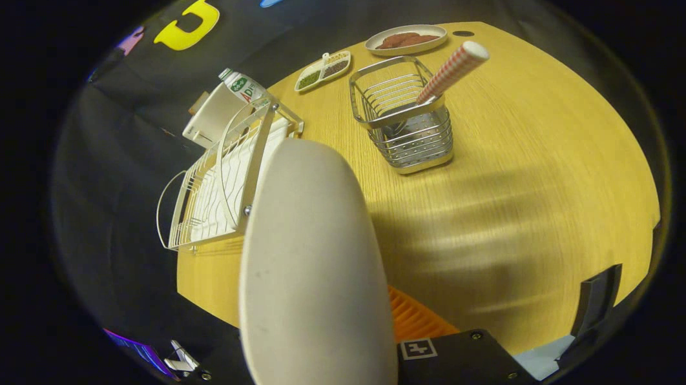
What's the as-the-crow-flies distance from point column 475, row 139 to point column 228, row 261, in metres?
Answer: The distance of point column 475, row 139 from point column 228, row 261 is about 0.460m.
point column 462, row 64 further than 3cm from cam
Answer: Yes.
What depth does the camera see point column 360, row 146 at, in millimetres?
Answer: The range from the camera to point column 360, row 146 is 282mm.
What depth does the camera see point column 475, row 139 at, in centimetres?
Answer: Point column 475, row 139 lies at roughly 19.5cm from the camera.
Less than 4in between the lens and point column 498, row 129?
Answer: No.
